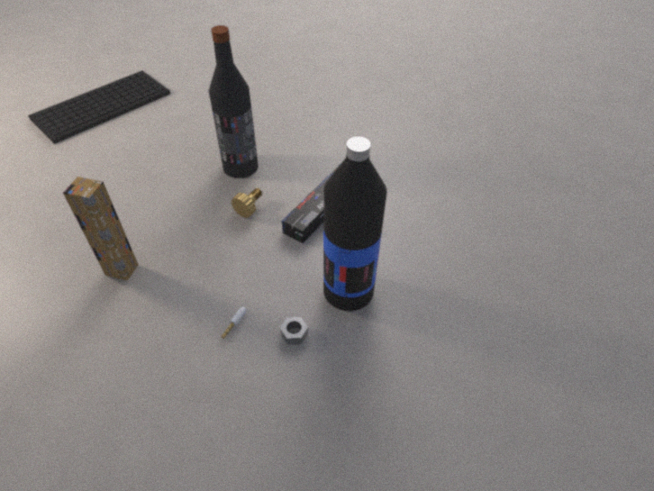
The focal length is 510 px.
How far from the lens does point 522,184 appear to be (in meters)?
1.067

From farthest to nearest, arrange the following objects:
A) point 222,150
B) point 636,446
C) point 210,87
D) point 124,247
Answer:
point 222,150 > point 210,87 > point 124,247 > point 636,446

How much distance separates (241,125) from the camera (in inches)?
38.53

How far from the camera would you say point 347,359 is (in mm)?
788

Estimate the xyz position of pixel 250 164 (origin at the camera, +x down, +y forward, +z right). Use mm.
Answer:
(-168, 1056, -158)

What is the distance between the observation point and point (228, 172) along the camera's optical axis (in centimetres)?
106.6

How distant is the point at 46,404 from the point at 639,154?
1.259 metres

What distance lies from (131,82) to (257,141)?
1.303 feet

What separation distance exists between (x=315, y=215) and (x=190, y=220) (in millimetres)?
247

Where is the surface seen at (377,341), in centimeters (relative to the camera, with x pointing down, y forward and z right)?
(15.5, 81.0, 8.2)

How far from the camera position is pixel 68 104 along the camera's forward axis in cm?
121.9

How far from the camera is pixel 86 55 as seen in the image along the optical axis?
4.607ft

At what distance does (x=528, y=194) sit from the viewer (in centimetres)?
104.7

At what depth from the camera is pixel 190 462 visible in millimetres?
684

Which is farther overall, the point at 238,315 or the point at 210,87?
the point at 210,87

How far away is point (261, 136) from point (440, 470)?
799mm

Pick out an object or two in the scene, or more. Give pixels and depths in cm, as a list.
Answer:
- nut (291, 324): 81.8 cm
- bottle (231, 111): 94.8 cm
- keyboard (97, 106): 121.2 cm

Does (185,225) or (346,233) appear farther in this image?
(185,225)
